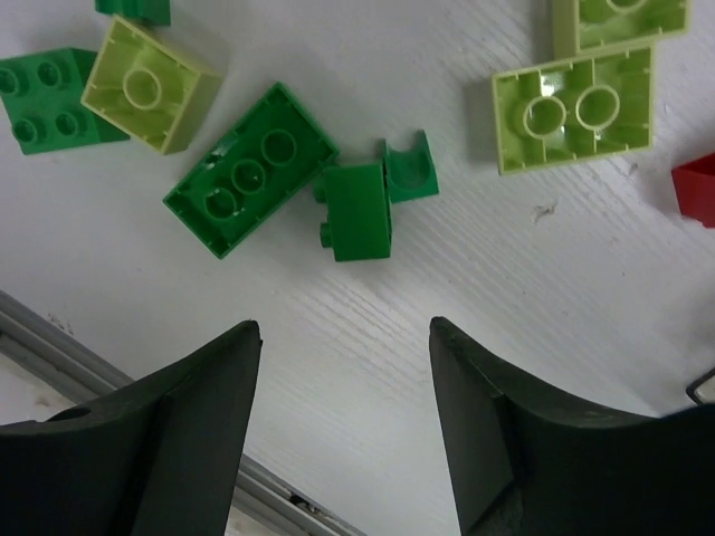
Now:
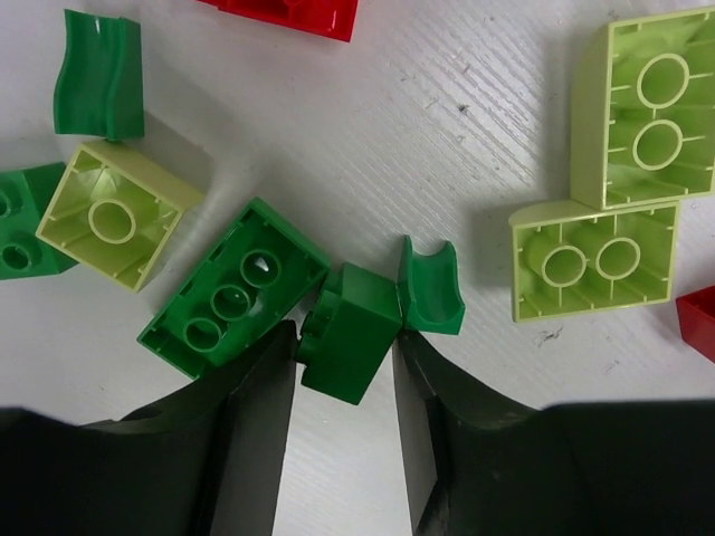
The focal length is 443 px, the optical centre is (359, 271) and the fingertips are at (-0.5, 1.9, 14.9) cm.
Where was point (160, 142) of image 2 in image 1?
[183, 32]
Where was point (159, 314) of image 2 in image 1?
[183, 180]
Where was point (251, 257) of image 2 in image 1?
[272, 136]
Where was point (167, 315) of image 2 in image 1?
[190, 183]
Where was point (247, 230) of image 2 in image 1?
[271, 109]
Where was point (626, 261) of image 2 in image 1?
[606, 111]
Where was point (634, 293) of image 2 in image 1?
[616, 143]
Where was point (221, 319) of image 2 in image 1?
[239, 192]
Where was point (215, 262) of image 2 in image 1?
[239, 138]
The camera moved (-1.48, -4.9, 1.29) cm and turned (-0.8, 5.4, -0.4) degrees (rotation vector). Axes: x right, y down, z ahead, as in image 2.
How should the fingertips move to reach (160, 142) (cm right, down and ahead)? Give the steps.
Match in image 1: (183, 32)
Lens distortion: small
Without the rotation = (183, 32) rotated by (0.8, -5.4, 0.4) degrees = (133, 12)
Shift in y = 12 - 142 = -130 px
Pixels from centre = 12 - 271 = -259 px
Depth = (focal length × move down - pixels from centre × move ahead) / shift = (443 × (-4.9) - (-259) × 1.29) / (-130) = (-2170.7 - (-334.11)) / (-130) = -1836.59 / (-130) = 14.1 cm
Right of the camera = (x - centre x) × depth / focal length = (160 - 359) × 14.1 / 443 = -6.3 cm
Down from the camera = (y - centre y) × depth / focal length = (142 - 271) × 14.1 / 443 = -4.1 cm
Offset = (right, down, depth) - fingertips = (-6.3, -4.1, 14.1) - (-0.5, 1.9, 14.9) = (-5.8, -6.0, -0.8) cm
Would the fingertips close on that exact spot? no
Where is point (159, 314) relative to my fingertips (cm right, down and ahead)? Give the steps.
Match in image 1: (183, 180)
Lens distortion: small
Without the rotation = (183, 180) rotated by (0.8, -5.4, 0.4) degrees = (133, 168)
Shift in y = 168 - 314 = -146 px
Pixels from centre = 168 - 271 = -103 px
Depth = (focal length × move down - pixels from centre × move ahead) / shift = (443 × (-4.9) - (-103) × 1.29) / (-146) = (-2170.7 - (-132.87)) / (-146) = -2037.83 / (-146) = 14.0 cm
Right of the camera = (x - centre x) × depth / focal length = (159 - 359) × 14.0 / 443 = -6.3 cm
Down from the camera = (y - centre y) × depth / focal length = (314 - 271) × 14.0 / 443 = 1.4 cm
Offset = (right, down, depth) - fingertips = (-6.3, 1.4, 14.0) - (-0.5, 1.9, 14.9) = (-5.8, -0.5, -0.9) cm
Would the fingertips close on that exact spot? no
